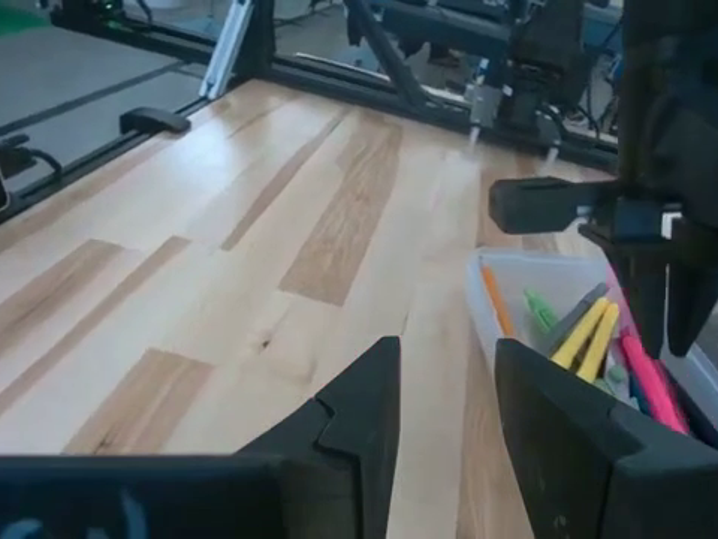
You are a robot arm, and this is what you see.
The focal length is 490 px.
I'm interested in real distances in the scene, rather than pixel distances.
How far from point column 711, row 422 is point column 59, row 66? 340.7 centimetres
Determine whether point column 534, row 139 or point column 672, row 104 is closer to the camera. point column 672, row 104
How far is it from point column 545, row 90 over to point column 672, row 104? 44.7 centimetres
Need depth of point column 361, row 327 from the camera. 31.5 centimetres
